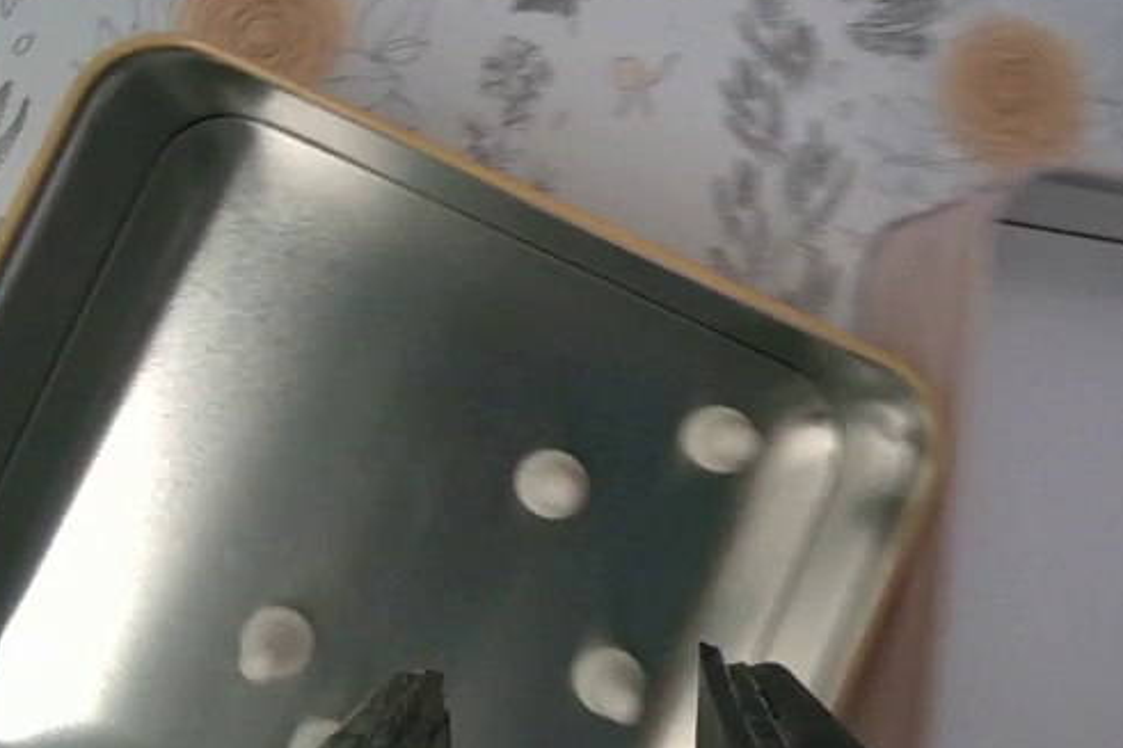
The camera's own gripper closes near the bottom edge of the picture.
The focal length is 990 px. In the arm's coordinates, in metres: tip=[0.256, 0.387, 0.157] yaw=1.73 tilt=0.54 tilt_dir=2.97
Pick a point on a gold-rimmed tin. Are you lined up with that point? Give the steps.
Gold-rimmed tin: pixel (10, 257)
Going straight down, the gripper lands at: (491, 558)
Error right in the image ≈ -0.090 m
Error up in the image ≈ 0.062 m
Image right, in the arm's axes = (cos(yaw), sin(yaw)) = (cos(1.73), sin(1.73)) = (-0.159, 0.987)
Image up, in the arm's axes = (-sin(yaw), cos(yaw)) = (-0.987, -0.159)
Move = error right · image right + error up · image up = -0.090 · (-0.159, 0.987) + 0.062 · (-0.987, -0.159) = (-0.047, -0.099) m
Target = tip + move = (0.256, 0.387) + (-0.047, -0.099) = (0.209, 0.288) m
Length of the move = √((-0.047)² + (-0.099)²) = 0.110 m
Lined up (within 0.02 m)? 0.110 ≥ 0.02, so no
